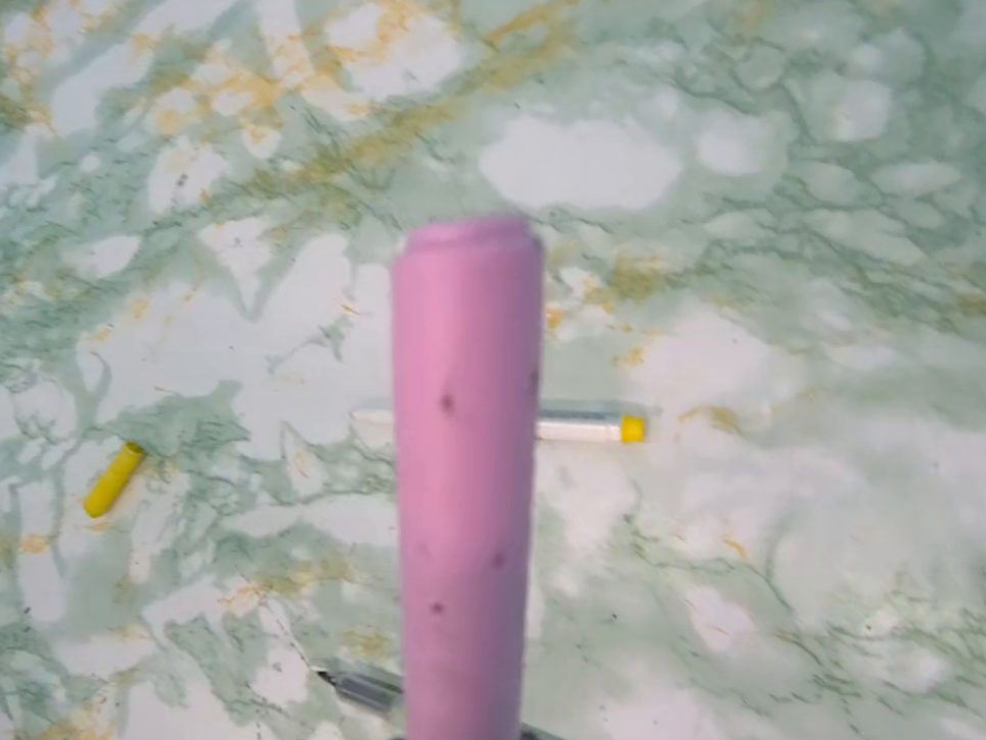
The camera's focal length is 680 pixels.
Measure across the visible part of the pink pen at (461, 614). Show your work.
Actual span ≈ 1.2 cm
Opposite edges: (402, 614), (524, 616)
Apparent span = √((524 - 402)² + (616 - 614)²) = 122 px
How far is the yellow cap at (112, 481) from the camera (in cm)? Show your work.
Actual span ≈ 4.4 cm
Opposite edges: (89, 515), (138, 446)
Apparent span = √((138 - 89)² + (515 - 446)²) = 85 px
Depth = focal length · actual span / apparent span = 680 · 4.4 / 85 = 35.2 cm
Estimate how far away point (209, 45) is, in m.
0.395
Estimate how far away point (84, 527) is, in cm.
37.6
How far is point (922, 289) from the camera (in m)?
0.225
